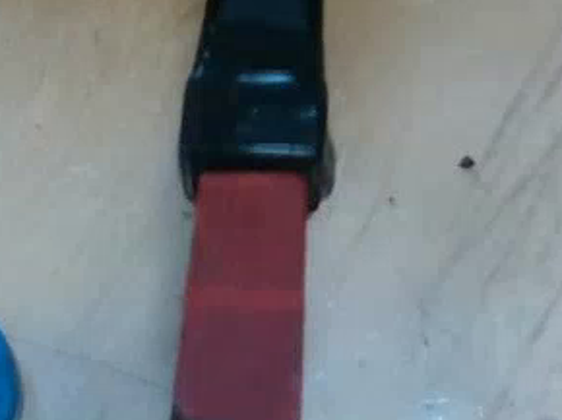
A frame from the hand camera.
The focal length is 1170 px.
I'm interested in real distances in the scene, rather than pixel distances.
<question>Distance between the point at x=559, y=275 and the point at x=483, y=264 please</question>
<answer>The distance of the point at x=559, y=275 from the point at x=483, y=264 is about 0.8 inches.</answer>
<question>Give me the range from the camera to the holder at x=260, y=90.</question>
<answer>Along the camera's viewing axis, the holder at x=260, y=90 is 8.8 inches out.</answer>
<question>What's the camera's distance to the point at x=559, y=275?</question>
<answer>Looking through the camera, the point at x=559, y=275 is about 11.8 inches away.</answer>
<question>which one is more distant the point at x=553, y=6 or the point at x=278, y=310</question>
<answer>Measured from the camera, the farther of the point at x=553, y=6 and the point at x=278, y=310 is the point at x=553, y=6.</answer>
<question>How far from the camera would you say the point at x=283, y=250 is?</question>
<answer>Measured from the camera, the point at x=283, y=250 is 8.2 inches away.</answer>
<question>Estimate depth: the point at x=123, y=22.</question>
<answer>Looking through the camera, the point at x=123, y=22 is about 13.2 inches away.</answer>
<question>Report the depth value at the point at x=483, y=264.</question>
<answer>The z-distance from the camera to the point at x=483, y=264 is 11.9 inches.</answer>
<question>Distance of the point at x=84, y=330 from the lens?</question>
<answer>The depth of the point at x=84, y=330 is 11.7 inches.</answer>
